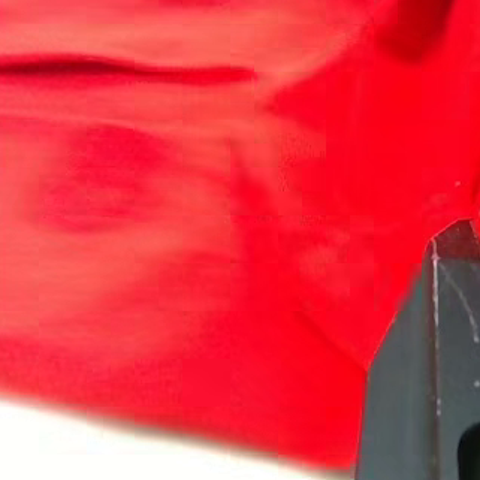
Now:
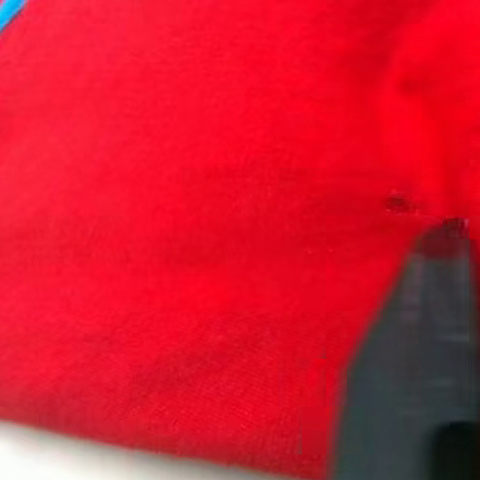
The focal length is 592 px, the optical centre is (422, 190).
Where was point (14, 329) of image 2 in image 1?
out of view
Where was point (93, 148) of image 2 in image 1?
out of view
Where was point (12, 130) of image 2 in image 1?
out of view
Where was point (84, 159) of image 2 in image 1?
out of view
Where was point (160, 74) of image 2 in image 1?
out of view
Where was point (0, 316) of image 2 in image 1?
out of view
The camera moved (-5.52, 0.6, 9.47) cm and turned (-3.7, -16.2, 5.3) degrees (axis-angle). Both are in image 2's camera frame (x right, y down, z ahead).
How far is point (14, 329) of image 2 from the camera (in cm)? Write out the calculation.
In image 1: out of view, so can't triangulate
Depth ≈ 12.9 cm
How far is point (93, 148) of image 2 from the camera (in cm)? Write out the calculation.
In image 1: out of view, so can't triangulate
Depth ≈ 15.1 cm
